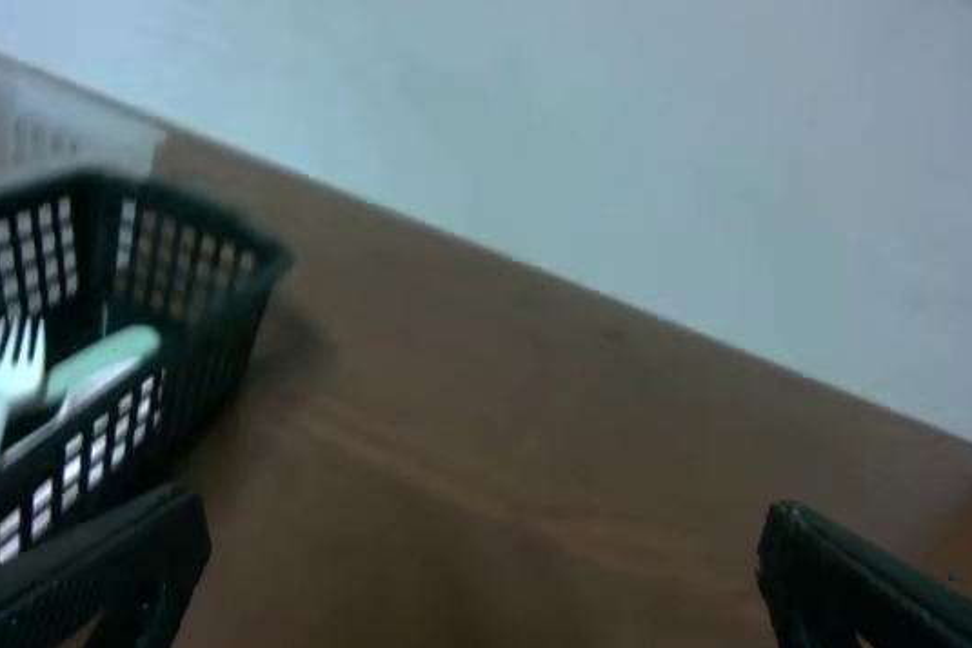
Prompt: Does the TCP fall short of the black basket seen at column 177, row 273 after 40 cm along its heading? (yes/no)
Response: No

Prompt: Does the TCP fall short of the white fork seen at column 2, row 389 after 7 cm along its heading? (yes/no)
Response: Yes

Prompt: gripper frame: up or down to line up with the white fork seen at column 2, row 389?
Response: Down

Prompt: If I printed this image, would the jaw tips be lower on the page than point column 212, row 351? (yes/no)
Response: Yes

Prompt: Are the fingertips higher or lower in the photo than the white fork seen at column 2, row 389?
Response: Lower

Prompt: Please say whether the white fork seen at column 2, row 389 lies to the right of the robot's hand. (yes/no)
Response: No

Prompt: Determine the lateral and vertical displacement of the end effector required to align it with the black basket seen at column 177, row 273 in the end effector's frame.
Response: Left 0.172 m; down 0.041 m

